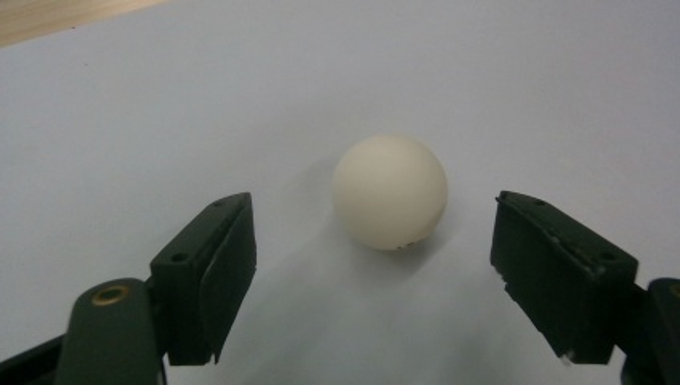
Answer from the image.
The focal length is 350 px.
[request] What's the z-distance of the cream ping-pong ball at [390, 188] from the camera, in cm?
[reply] 10.7
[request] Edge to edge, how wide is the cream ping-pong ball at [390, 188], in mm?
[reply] 37
